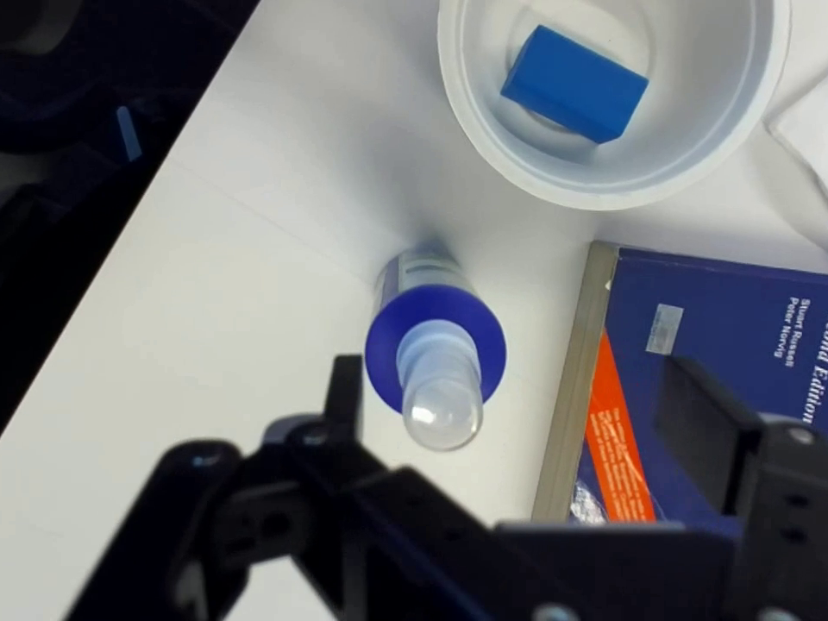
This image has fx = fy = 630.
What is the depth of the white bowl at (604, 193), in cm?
29.2
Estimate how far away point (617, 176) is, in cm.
31.6
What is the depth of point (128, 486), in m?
0.398
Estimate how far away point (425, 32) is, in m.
0.345
